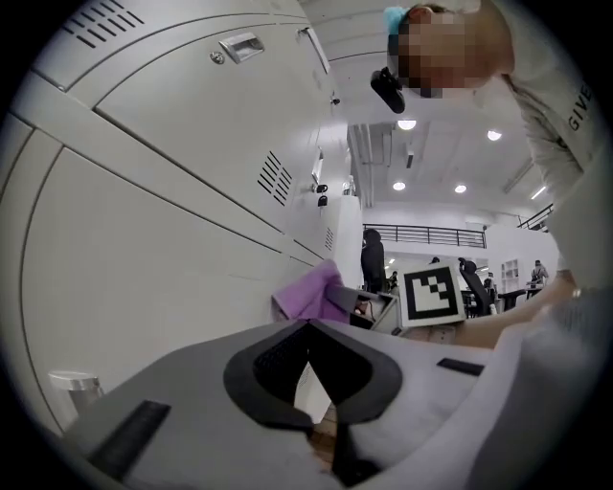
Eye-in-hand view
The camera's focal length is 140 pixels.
Question: Am I right that the surface at (192, 148) is closer to the camera than the surface at (263, 209), or not?
[1] Yes
[2] No
Answer: [1]

Question: From the surface at (416, 158), how far is the cloth at (309, 293)?
[1] 5.38 metres
[2] 2.48 metres
[3] 1.14 metres
[4] 0.53 metres
Answer: [1]

Question: Checking: how far is the surface at (397, 255) from my camera right now?
[1] 9.26 metres
[2] 3.11 metres
[3] 5.37 metres
Answer: [3]

Question: the depth at the cloth at (309, 293)?
[1] 0.12 metres
[2] 0.22 metres
[3] 0.41 metres
[4] 0.07 metres
Answer: [2]

Question: Distance of the surface at (315, 237) from the lens?
[1] 0.36 metres
[2] 0.61 metres
Answer: [1]

Question: Could you work out the distance between the surface at (315, 237) and the surface at (420, 214)?
[1] 9.80 metres
[2] 6.55 metres
Answer: [2]

